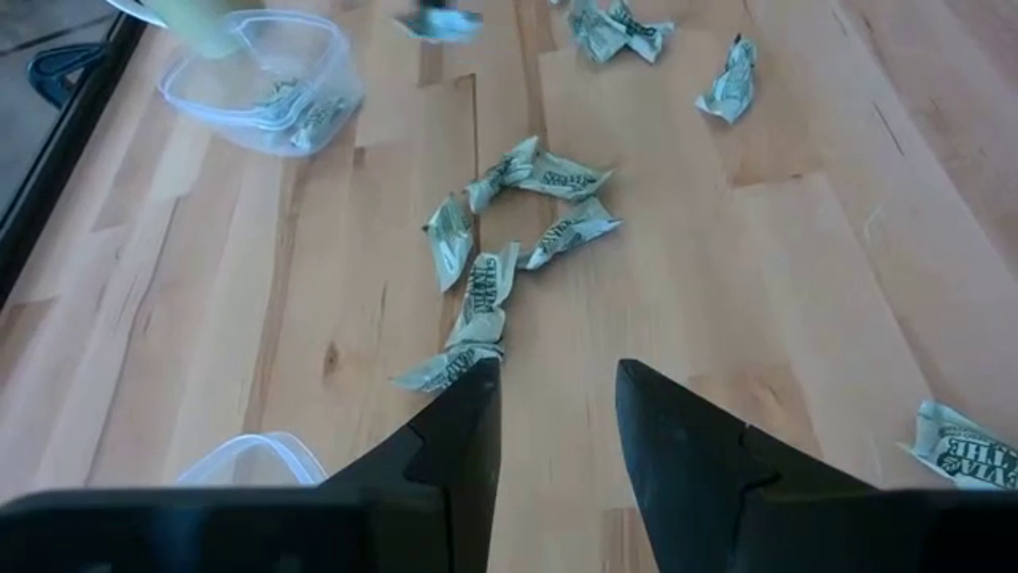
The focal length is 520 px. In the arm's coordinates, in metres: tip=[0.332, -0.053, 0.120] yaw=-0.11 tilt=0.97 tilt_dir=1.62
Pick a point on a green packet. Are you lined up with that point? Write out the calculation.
Green packet: at (959, 451)
Spot straight below the gripper: (607, 502)
Error right in the picture ≈ 0.121 m
Error up in the picture ≈ 0.007 m
Picture right, in the arm's axes = (cos(yaw), sin(yaw)) = (cos(-0.11), sin(-0.11)) = (0.994, -0.110)
Picture up, in the arm's axes = (-sin(yaw), cos(yaw)) = (0.110, 0.994)
Move = error right · picture right + error up · picture up = 0.121 · (0.994, -0.110) + 0.007 · (0.110, 0.994) = (0.121, -0.006) m
New position = tip + move = (0.332, -0.053) + (0.121, -0.006) = (0.453, -0.059) m
Length of the move = √(0.121² + (-0.006)²) = 0.121 m
Lined up (within 0.02 m)? 0.121 ≥ 0.02, so no
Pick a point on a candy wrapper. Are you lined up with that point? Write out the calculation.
Candy wrapper: at (726, 102)
Spot straight below the gripper: (607, 502)
Error right in the picture ≈ 0.084 m
Error up in the picture ≈ 0.191 m
Picture right, in the arm's axes = (cos(yaw), sin(yaw)) = (cos(-0.11), sin(-0.11)) = (0.994, -0.110)
Picture up, in the arm's axes = (-sin(yaw), cos(yaw)) = (0.110, 0.994)
Move = error right · picture right + error up · picture up = 0.084 · (0.994, -0.110) + 0.191 · (0.110, 0.994) = (0.105, 0.181) m
New position = tip + move = (0.332, -0.053) + (0.105, 0.181) = (0.437, 0.128) m
Length of the move = √(0.105² + 0.181²) = 0.209 m
Lined up (within 0.02 m)? 0.209 ≥ 0.02, so no
